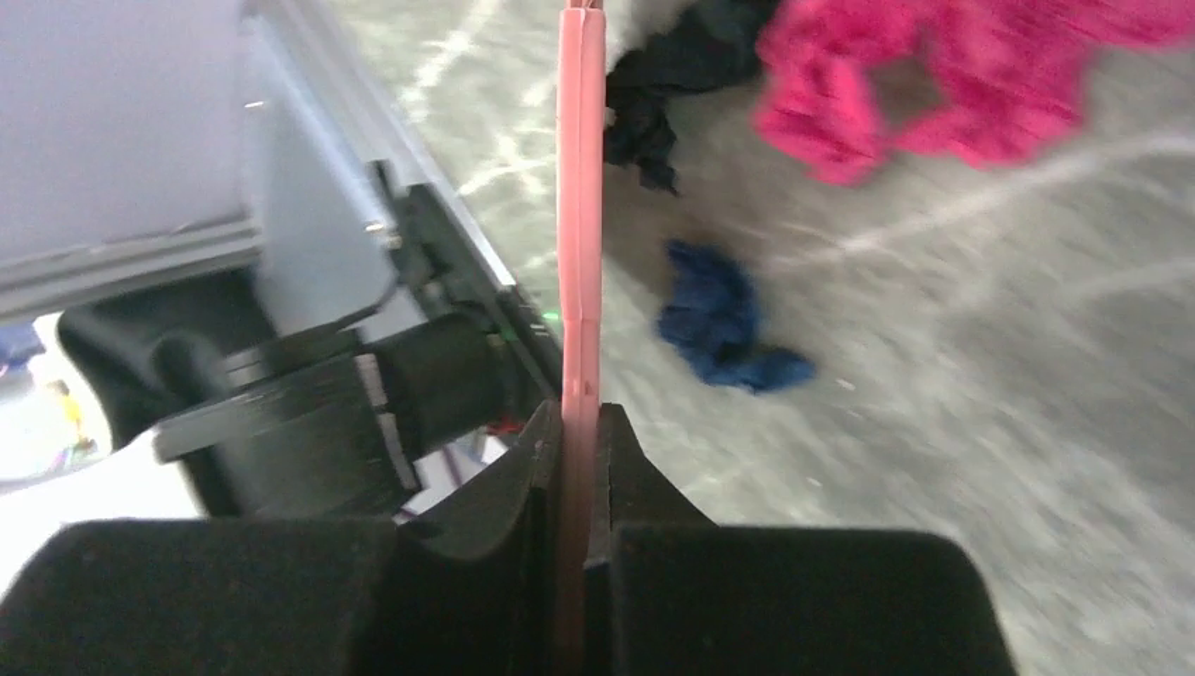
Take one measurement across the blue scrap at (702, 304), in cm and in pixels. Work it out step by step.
Real span ≈ 5.9 cm
Edges: (668, 258), (767, 390)
Span in the image = √((767 − 668)² + (390 − 258)²) = 165 px
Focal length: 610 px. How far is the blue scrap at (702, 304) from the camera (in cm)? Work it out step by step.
Depth = focal length × real span ÷ span in the image = 610 × 5.9 ÷ 165 = 21.8 cm
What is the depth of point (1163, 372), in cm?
14.5
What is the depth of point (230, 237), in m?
0.552
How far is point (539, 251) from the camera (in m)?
0.291
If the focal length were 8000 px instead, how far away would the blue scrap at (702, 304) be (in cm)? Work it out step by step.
Depth = focal length × real span ÷ span in the image = 8000 × 5.9 ÷ 165 = 286.1 cm
